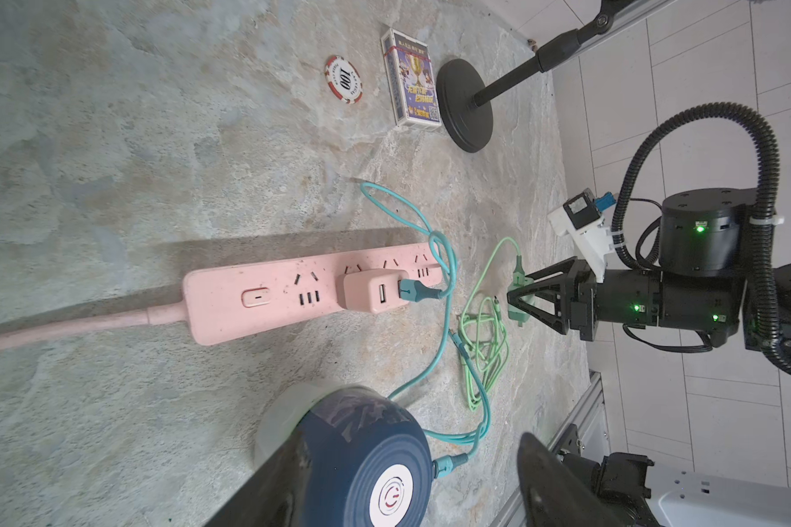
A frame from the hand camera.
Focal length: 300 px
Give the along-axis distance from the fingertip plane to the pink adapter at column 374, row 292. A rough figure will do.

approx. 12cm

Left of the end effector or right of it, where's the pink adapter at column 374, row 292?

left

